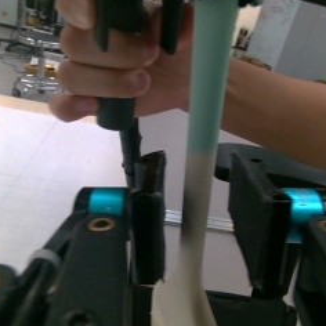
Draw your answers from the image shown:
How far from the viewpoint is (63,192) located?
326mm

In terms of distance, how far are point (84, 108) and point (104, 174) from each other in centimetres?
20.9

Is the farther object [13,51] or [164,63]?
[13,51]

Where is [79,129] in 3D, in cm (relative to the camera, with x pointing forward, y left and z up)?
(47.8, 13.2, 5.4)

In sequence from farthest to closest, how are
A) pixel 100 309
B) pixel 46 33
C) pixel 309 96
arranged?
pixel 46 33, pixel 309 96, pixel 100 309

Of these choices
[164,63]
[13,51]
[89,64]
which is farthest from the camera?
[13,51]

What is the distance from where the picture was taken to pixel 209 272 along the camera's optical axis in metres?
0.273

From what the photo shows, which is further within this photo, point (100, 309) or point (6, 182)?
point (6, 182)

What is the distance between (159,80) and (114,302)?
19.1 cm

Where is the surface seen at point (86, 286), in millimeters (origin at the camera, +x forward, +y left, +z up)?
(50, 13, -21)

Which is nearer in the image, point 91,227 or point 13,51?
point 91,227

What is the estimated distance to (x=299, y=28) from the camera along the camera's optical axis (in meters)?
3.825

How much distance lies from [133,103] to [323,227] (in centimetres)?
14.2

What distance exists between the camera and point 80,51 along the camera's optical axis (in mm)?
147

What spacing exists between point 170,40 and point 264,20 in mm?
4723

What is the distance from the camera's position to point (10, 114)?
18.42 inches

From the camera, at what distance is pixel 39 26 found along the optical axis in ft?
13.277

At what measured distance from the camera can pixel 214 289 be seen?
0.257m

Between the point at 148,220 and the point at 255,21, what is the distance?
4.898 metres

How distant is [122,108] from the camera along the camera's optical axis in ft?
0.590

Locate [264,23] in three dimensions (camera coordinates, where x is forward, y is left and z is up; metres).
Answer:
(4.185, -1.434, 1.981)

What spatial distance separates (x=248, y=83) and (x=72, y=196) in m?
0.212

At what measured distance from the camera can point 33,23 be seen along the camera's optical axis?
13.331 feet
